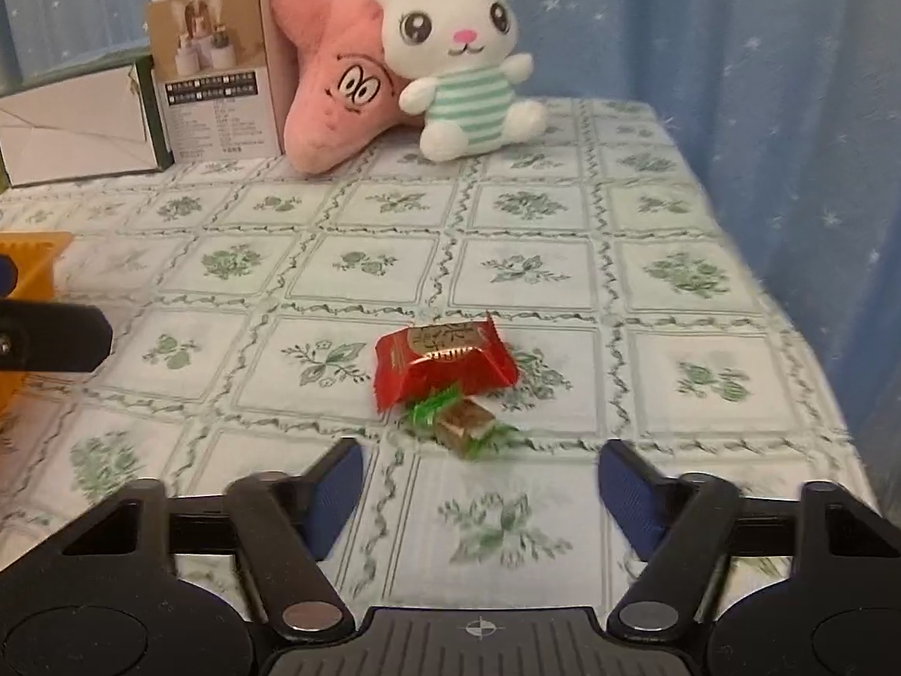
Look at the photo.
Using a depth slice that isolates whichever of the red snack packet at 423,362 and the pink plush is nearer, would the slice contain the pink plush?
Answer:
no
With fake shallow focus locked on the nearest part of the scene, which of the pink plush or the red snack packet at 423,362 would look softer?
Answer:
the pink plush
